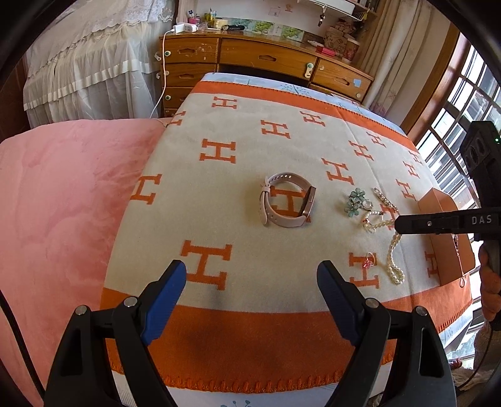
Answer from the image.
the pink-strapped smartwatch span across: 0.055 m.
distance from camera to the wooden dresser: 0.717 m.
